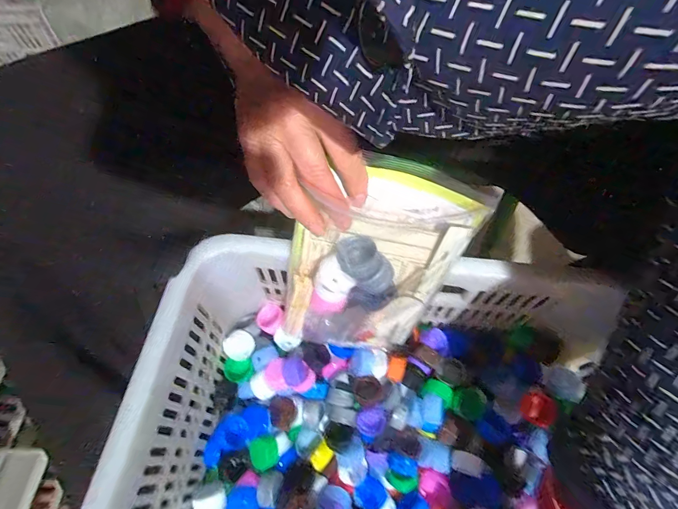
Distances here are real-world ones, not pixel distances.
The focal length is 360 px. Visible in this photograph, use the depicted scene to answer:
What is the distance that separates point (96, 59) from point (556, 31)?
288 mm

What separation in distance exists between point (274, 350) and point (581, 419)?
0.987 feet

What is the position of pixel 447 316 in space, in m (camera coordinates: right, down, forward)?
(0.124, 0.071, 0.412)

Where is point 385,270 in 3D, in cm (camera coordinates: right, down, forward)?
(3.7, 1.2, 28.6)

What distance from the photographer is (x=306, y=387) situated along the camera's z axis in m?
0.413

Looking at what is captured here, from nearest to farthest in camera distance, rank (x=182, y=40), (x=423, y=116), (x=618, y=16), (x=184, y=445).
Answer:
(x=618, y=16)
(x=423, y=116)
(x=182, y=40)
(x=184, y=445)

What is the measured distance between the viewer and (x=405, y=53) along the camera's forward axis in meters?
0.134

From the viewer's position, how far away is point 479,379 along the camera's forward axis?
42.1cm

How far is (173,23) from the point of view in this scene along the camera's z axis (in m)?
0.278

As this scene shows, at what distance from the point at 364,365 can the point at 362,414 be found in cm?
5.4

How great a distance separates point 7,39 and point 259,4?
784 millimetres

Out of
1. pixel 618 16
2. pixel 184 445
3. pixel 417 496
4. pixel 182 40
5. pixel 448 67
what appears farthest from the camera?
pixel 417 496

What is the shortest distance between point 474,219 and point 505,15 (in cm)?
15.6

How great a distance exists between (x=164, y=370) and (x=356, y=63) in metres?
0.263

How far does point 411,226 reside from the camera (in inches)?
11.71

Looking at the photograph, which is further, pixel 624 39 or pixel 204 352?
pixel 204 352

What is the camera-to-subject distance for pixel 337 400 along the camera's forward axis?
417mm

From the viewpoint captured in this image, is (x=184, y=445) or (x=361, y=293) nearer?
(x=361, y=293)

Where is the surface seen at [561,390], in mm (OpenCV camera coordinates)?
(240, 147, 386)

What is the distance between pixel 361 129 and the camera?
179 mm

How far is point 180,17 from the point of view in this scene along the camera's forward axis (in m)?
0.279

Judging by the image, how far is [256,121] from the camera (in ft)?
0.782

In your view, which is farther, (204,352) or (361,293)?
(204,352)
